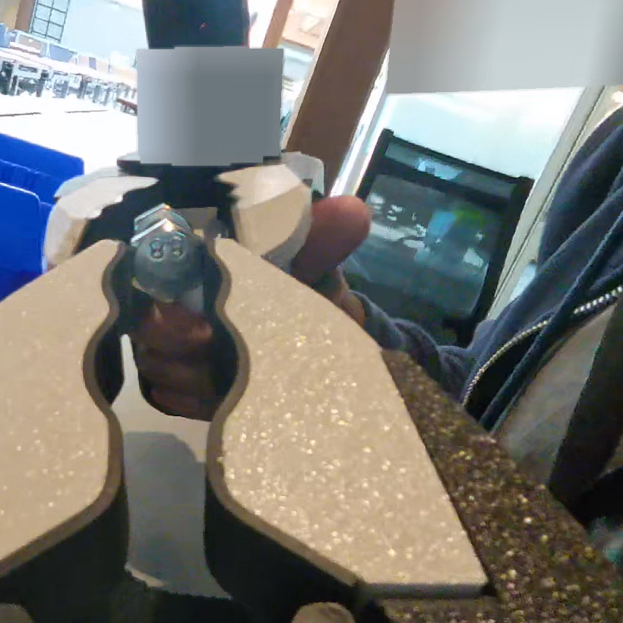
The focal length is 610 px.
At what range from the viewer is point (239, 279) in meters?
0.110

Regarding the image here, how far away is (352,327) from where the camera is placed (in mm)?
103

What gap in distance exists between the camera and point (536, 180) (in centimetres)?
340.3

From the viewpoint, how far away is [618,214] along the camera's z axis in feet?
0.985

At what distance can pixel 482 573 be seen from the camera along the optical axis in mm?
70

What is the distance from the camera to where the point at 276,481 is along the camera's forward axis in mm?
74
